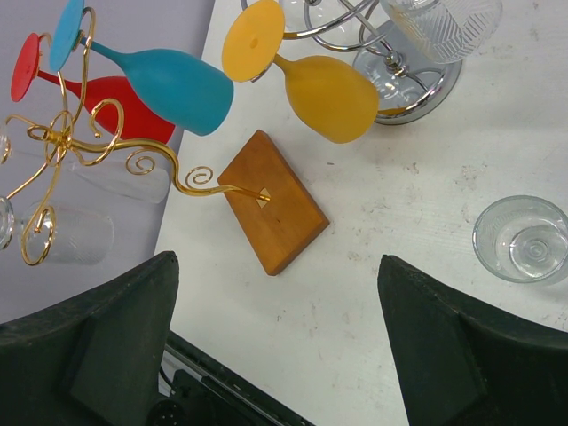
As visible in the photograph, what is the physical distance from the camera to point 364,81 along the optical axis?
41.7cm

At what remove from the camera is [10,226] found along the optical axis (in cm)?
37.4

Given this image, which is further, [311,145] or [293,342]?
[311,145]

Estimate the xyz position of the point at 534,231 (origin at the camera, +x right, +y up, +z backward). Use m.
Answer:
(0.191, -0.014, -0.290)

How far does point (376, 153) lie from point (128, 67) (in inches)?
12.43

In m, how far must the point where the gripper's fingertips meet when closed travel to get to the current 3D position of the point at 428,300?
0.07

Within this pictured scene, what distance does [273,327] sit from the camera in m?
0.57

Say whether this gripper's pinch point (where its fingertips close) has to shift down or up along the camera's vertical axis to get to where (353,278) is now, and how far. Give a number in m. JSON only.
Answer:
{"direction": "down", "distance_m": 0.067}

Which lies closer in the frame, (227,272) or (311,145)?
(311,145)

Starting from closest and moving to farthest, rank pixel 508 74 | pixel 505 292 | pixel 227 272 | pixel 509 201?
pixel 509 201 < pixel 505 292 < pixel 508 74 < pixel 227 272

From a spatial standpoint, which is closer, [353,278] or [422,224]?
[422,224]

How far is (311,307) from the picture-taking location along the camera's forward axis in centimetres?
53.7

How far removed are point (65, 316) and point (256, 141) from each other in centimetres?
57.3

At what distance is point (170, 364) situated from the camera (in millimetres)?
709

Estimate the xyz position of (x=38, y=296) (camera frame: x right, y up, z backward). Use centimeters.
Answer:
(-44.0, -15.0, -68.6)

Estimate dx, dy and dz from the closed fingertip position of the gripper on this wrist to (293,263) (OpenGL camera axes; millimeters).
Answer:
(17, -56, -421)

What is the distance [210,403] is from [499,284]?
1.507 ft

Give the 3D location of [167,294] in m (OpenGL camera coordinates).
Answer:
(-0.041, -0.028, -0.135)

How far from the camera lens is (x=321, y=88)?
0.39 m

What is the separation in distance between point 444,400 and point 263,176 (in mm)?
539

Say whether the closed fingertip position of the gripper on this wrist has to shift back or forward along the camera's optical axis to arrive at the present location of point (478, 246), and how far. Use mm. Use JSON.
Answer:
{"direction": "forward", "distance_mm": 159}

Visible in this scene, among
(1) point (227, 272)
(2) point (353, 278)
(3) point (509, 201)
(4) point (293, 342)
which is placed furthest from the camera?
(1) point (227, 272)

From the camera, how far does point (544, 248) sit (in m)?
0.28

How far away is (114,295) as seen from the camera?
0.321 feet

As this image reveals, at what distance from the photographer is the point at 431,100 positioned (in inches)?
18.34

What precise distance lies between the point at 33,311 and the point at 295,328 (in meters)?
0.48

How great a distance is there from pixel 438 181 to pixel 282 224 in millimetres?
225
